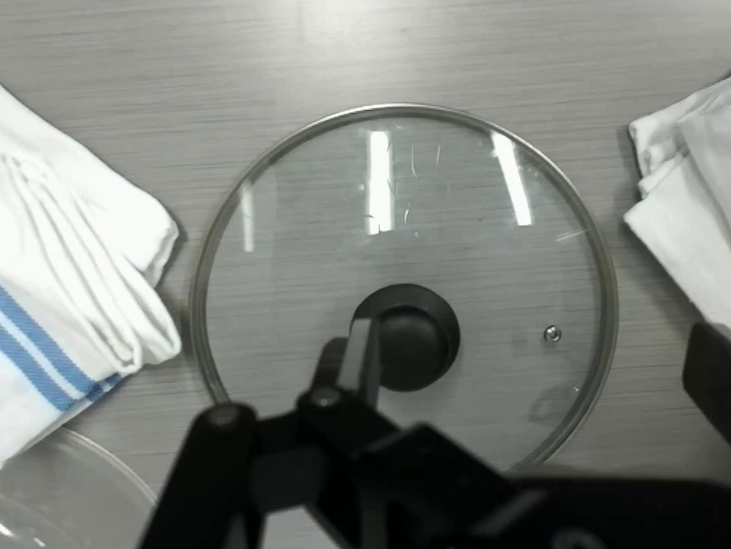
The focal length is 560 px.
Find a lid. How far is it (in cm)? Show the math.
Pixel: (401, 197)
Opposite edges: (208, 230), (616, 318)
Span in pixels = √((616 − 208)² + (318 − 230)²) = 417 px
Real span ≈ 24.4 cm
Distance = focal length × real span ÷ span in pixels = 560 × 24.4 ÷ 417 = 32.8 cm
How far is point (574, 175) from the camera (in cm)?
31.9
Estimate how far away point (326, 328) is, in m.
0.339
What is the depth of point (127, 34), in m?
0.305
